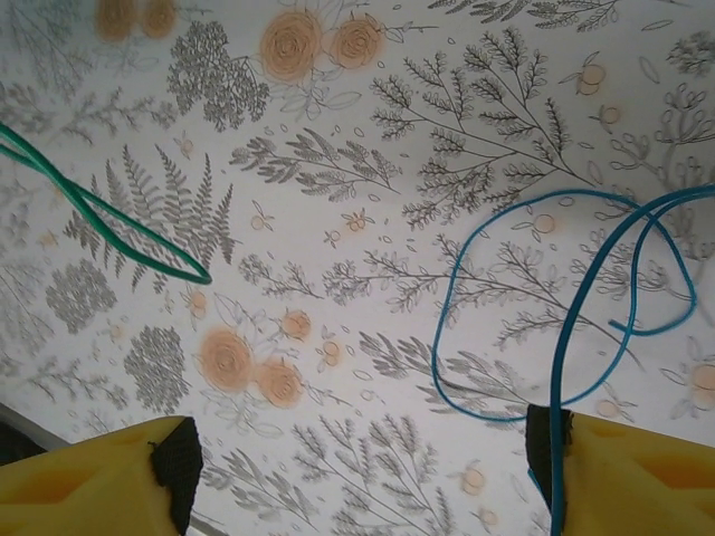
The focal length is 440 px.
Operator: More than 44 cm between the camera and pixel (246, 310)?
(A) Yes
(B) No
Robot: (B)
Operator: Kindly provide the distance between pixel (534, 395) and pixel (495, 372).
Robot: 2.1 cm
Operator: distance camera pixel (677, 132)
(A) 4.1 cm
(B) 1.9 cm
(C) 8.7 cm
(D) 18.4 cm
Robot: (D)
